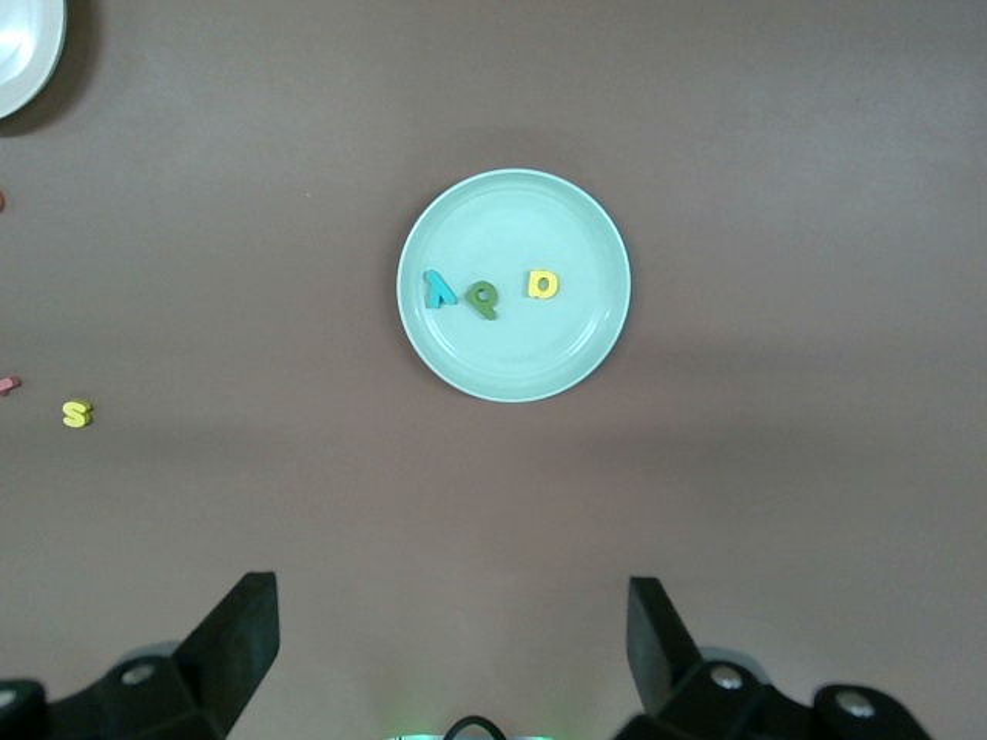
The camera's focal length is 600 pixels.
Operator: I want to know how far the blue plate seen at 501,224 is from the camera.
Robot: 51.2 centimeters.
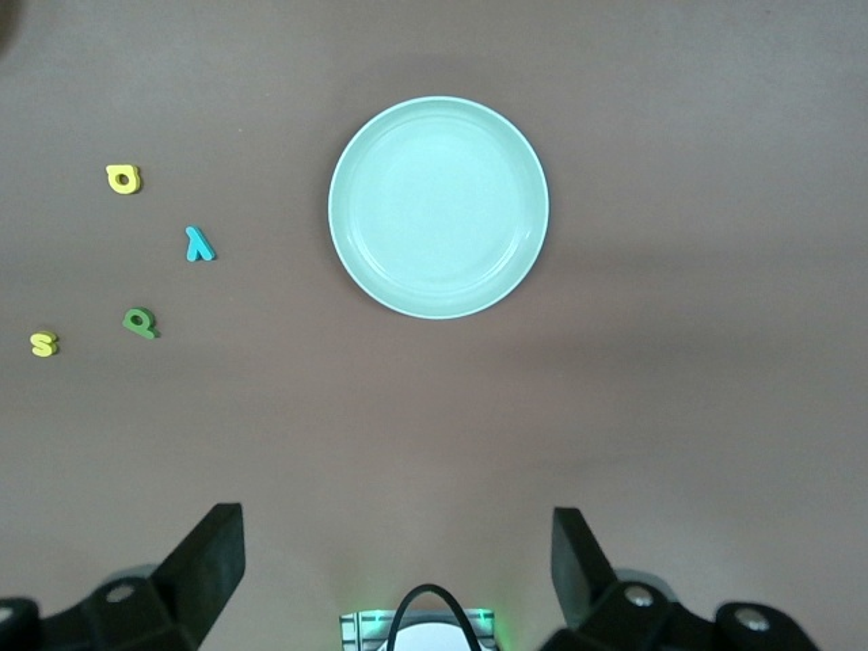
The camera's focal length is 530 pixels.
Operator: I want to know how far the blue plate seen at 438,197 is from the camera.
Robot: 48.8 centimeters.
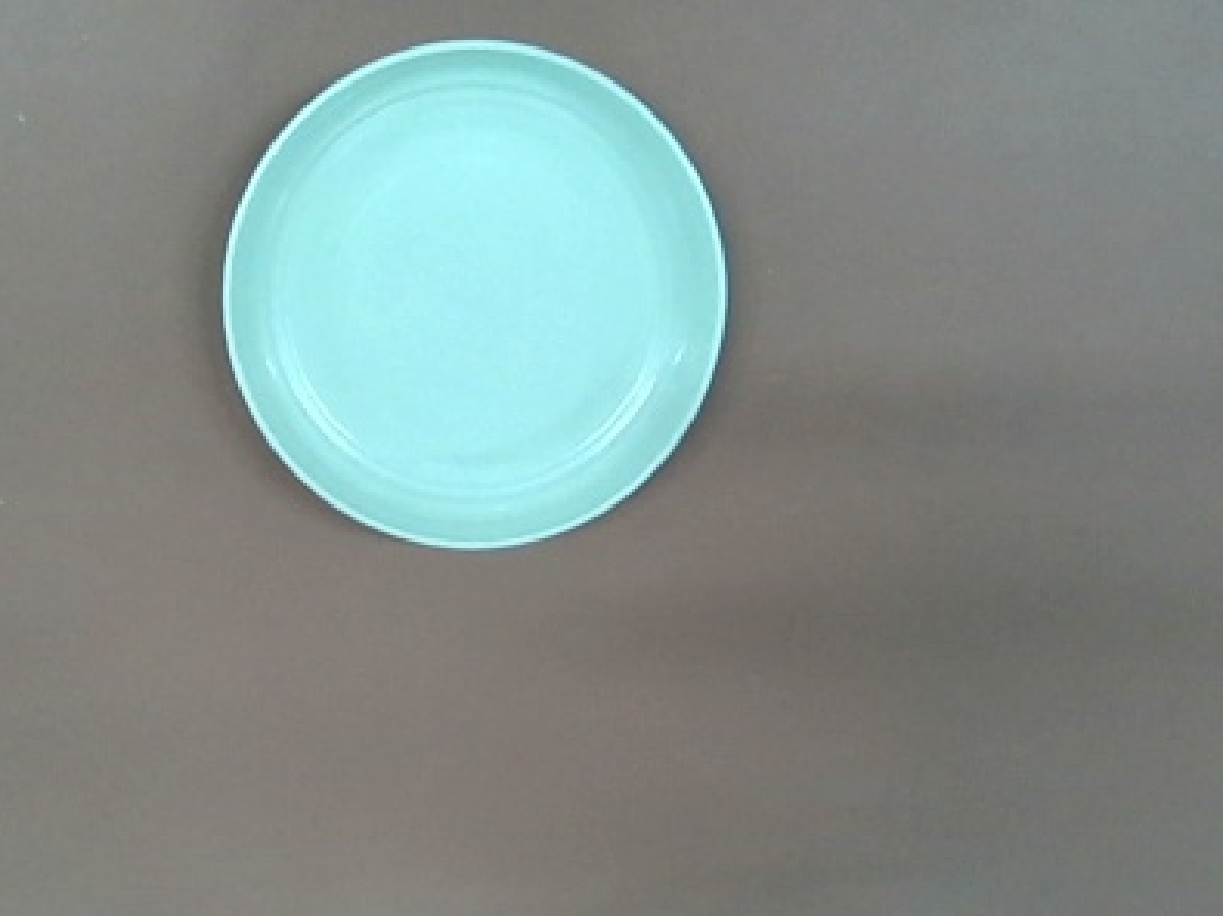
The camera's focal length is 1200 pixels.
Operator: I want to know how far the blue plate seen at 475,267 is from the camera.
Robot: 48.7 centimeters.
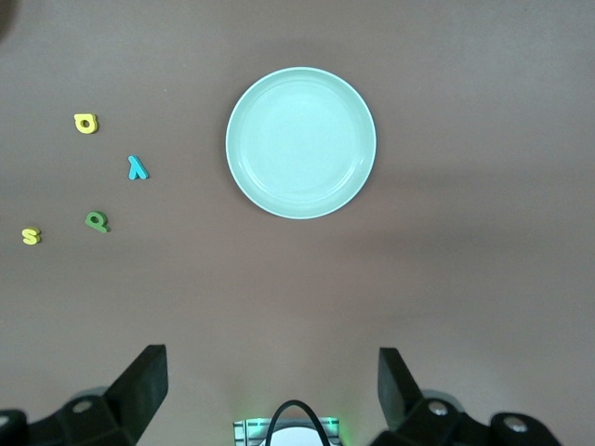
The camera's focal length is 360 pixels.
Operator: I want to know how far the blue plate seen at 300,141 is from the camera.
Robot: 49.3 centimeters.
